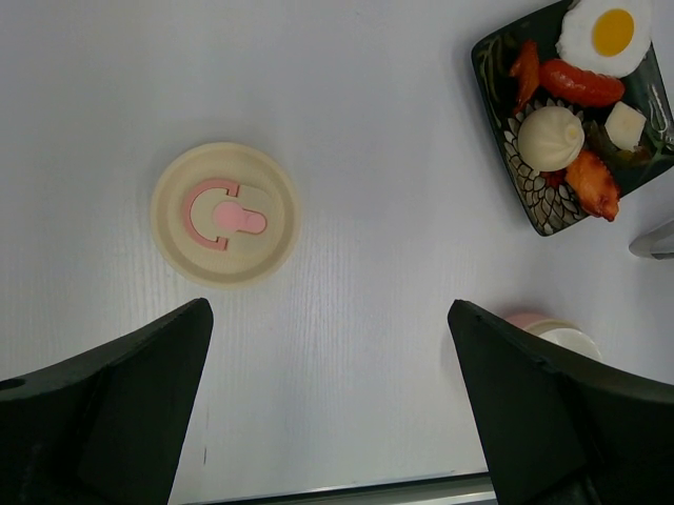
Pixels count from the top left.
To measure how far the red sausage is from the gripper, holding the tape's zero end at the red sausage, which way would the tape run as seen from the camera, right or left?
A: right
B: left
B
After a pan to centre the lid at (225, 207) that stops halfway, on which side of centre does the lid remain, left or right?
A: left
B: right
A
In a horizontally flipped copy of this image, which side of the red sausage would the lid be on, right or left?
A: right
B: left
A
